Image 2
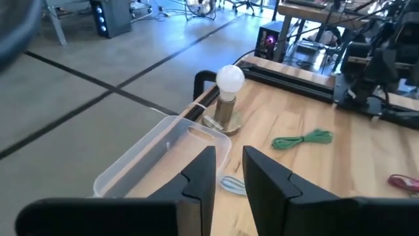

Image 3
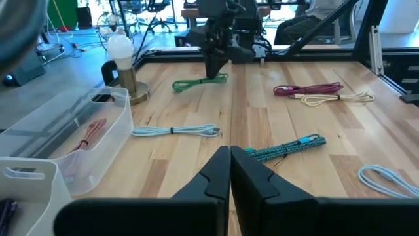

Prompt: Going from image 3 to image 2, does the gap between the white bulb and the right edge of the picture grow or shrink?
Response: shrink

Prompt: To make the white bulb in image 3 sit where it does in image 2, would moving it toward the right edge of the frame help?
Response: yes

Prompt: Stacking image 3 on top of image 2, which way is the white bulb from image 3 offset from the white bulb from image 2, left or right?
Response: left

